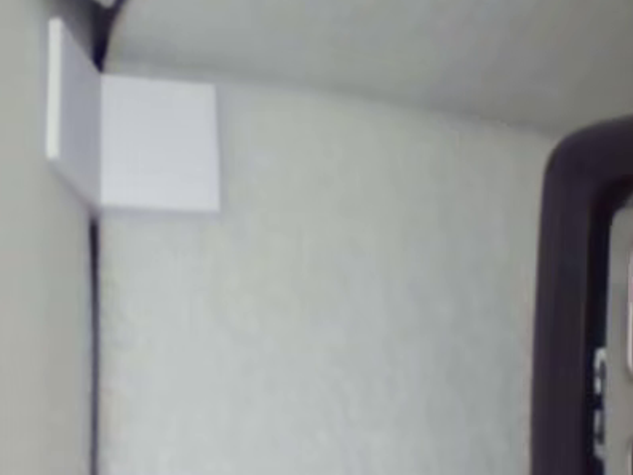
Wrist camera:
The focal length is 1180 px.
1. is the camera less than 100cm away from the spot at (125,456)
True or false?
True
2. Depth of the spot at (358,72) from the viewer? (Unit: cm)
Around 64.6cm
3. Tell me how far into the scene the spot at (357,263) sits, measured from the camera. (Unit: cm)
Around 62.0cm
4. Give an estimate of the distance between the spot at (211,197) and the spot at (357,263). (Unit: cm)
Around 8.4cm
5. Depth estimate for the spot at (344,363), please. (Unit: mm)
Around 594mm
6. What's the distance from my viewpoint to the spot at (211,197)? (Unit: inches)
Around 23.7in
